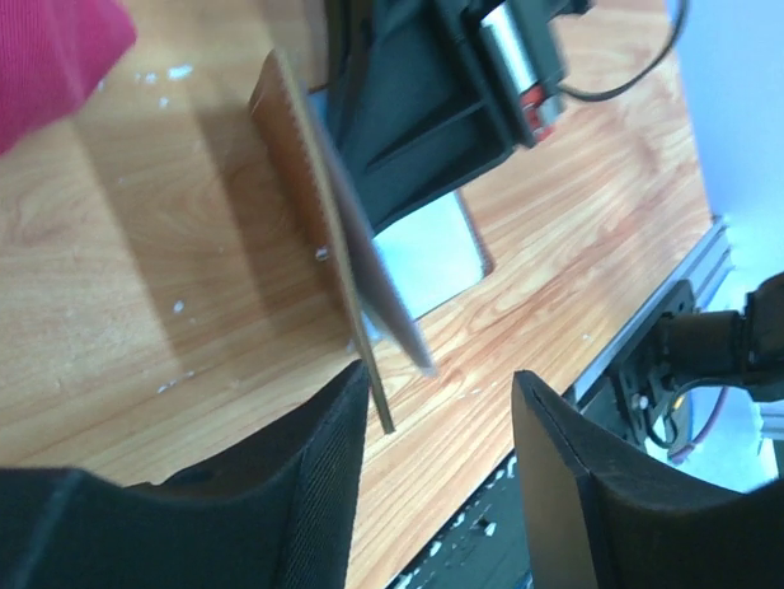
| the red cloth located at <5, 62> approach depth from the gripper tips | 3 cm. |
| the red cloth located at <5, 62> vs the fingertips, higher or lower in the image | Higher. |
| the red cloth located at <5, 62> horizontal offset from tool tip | 9 cm left. |
